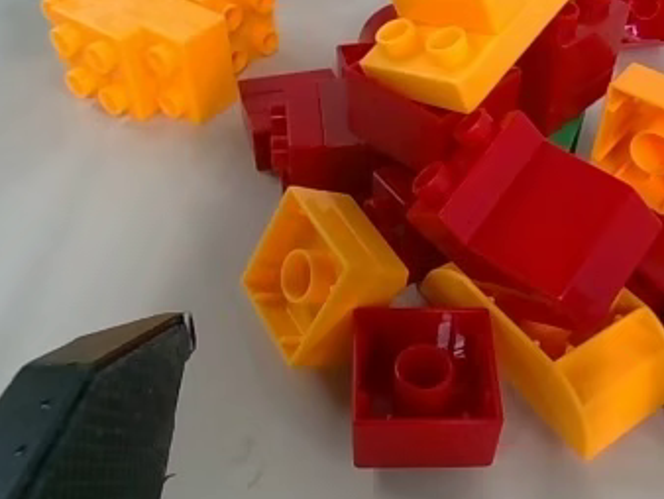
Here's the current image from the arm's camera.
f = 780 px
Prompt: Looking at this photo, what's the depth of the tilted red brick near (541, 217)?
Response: about 155 mm

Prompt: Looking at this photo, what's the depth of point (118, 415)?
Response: about 81 mm

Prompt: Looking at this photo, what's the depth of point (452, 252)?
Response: about 167 mm

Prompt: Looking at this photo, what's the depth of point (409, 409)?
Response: about 155 mm

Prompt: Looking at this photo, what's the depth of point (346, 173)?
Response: about 207 mm

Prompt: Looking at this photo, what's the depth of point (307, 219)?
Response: about 180 mm

